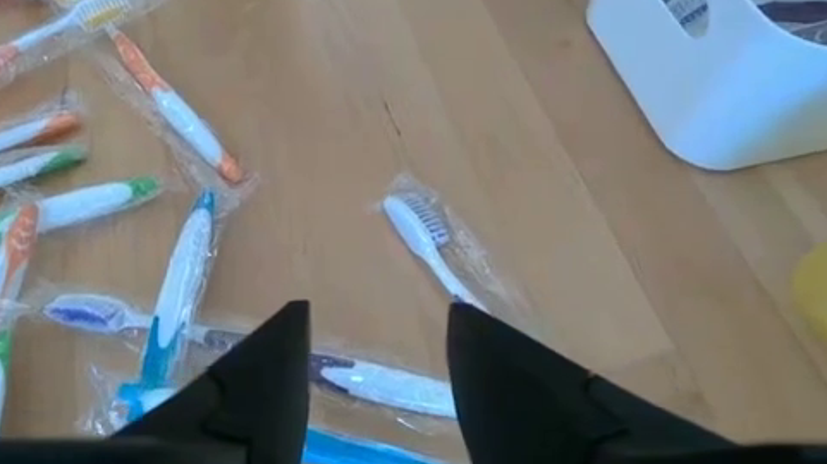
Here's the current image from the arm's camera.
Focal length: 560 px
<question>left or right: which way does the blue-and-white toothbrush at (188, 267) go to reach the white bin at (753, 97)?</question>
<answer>Right.</answer>
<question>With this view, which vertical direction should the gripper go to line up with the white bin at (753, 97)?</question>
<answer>Up.</answer>
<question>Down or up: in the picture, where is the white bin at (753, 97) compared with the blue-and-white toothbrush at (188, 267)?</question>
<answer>Up.</answer>
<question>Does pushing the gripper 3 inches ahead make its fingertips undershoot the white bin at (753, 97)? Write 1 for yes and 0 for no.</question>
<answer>1</answer>
